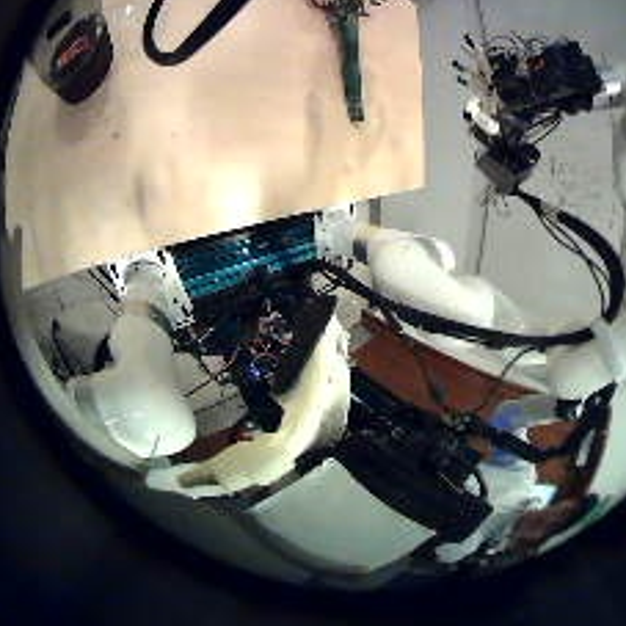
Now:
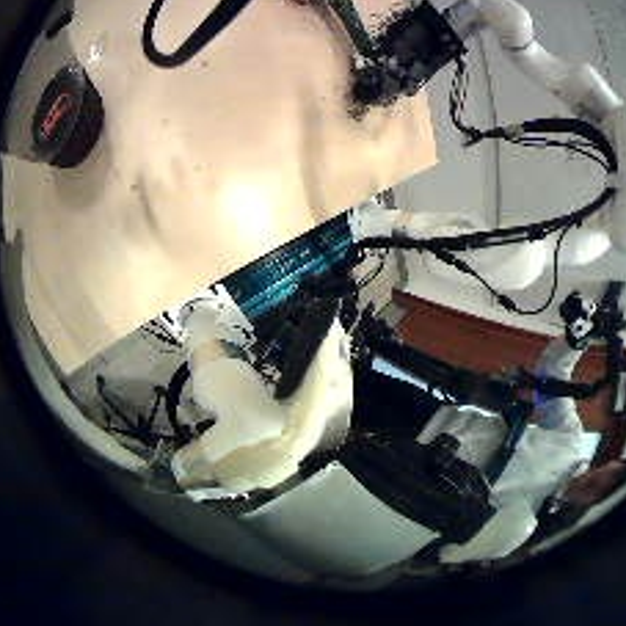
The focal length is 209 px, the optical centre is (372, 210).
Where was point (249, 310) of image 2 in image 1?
[192, 288]
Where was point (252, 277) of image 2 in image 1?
[203, 255]
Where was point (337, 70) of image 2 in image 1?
[336, 76]
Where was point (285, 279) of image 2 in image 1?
[235, 268]
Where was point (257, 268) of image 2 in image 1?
[211, 248]
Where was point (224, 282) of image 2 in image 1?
[173, 252]
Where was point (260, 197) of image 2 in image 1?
[226, 175]
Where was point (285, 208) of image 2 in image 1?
[248, 192]
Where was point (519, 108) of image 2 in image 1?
hidden
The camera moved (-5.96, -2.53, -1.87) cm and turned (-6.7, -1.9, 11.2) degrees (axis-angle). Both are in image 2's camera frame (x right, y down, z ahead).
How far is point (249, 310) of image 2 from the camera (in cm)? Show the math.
In image 1: (192, 288)
Lens distortion: too large to triangulate
Estimated depth ≈ 36.8 cm
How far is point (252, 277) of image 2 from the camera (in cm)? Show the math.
In image 1: (203, 255)
Lens distortion: too large to triangulate
Estimated depth ≈ 37.3 cm
